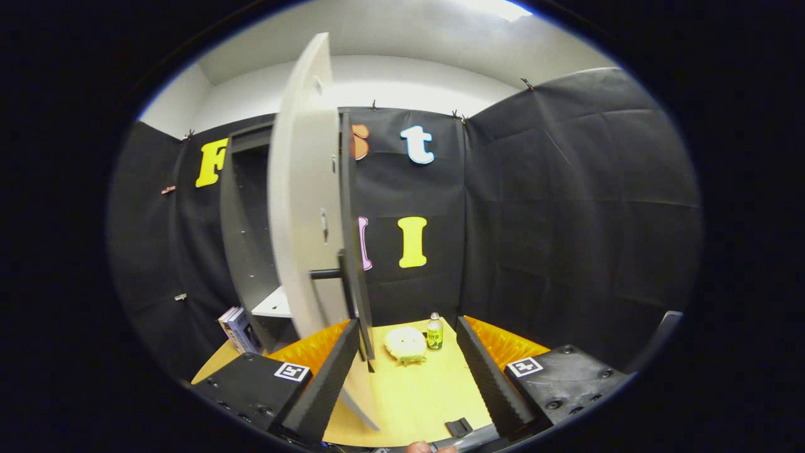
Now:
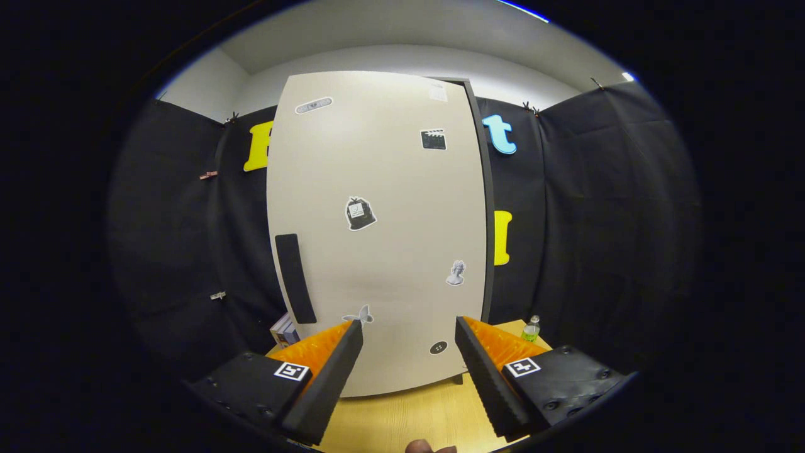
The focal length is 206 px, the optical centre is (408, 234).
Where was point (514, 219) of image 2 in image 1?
[429, 224]
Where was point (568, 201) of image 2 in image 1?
[485, 204]
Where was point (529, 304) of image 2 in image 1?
[457, 302]
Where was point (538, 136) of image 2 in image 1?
[461, 143]
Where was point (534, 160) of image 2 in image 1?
[455, 167]
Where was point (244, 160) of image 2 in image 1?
[196, 176]
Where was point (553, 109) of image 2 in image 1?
[480, 115]
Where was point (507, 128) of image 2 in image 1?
[426, 138]
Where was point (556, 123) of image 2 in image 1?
[481, 129]
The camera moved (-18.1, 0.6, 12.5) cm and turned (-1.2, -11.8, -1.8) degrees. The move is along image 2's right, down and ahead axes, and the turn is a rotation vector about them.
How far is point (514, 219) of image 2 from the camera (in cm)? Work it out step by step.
Same point in image 1: (429, 224)
Lens distortion: too large to triangulate
Estimated depth ≈ 89.5 cm
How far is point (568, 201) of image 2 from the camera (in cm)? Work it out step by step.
Same point in image 1: (485, 204)
Lens distortion: too large to triangulate
Estimated depth ≈ 77.7 cm
